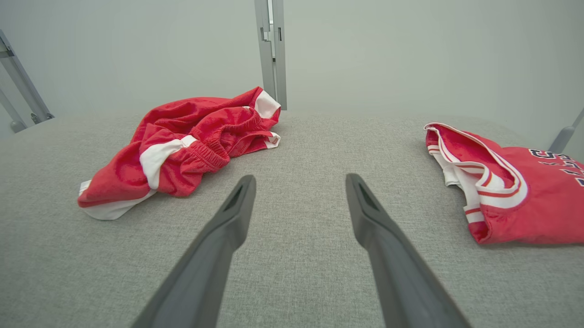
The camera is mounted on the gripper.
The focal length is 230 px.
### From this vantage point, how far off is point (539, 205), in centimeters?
around 20.4 centimetres

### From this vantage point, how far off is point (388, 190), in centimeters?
around 25.8 centimetres

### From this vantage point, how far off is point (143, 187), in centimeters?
around 22.8 centimetres

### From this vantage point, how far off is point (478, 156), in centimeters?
around 27.4 centimetres

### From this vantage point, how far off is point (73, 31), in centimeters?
around 73.8 centimetres

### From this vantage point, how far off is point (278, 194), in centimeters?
around 25.5 centimetres

